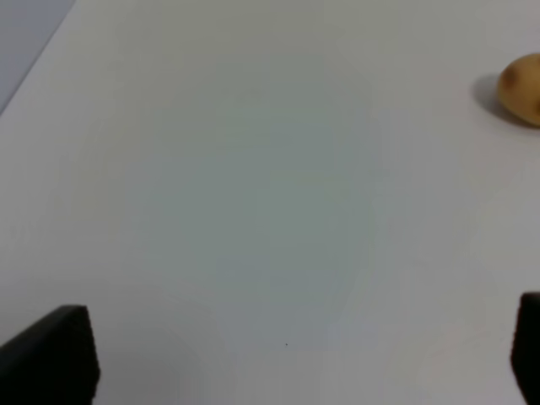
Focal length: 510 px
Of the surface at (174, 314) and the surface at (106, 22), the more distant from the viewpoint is the surface at (106, 22).
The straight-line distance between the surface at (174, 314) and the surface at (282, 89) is 259 mm.
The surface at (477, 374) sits 338 mm from the camera.
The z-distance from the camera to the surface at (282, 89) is 522 mm.
